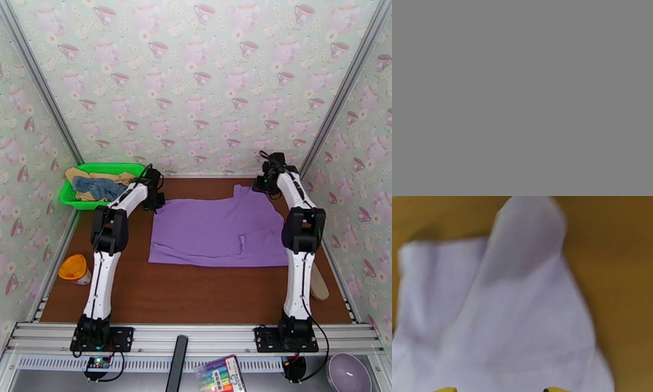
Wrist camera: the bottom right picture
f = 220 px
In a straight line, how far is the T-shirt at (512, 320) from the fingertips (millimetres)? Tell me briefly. 86 mm in a straight line.
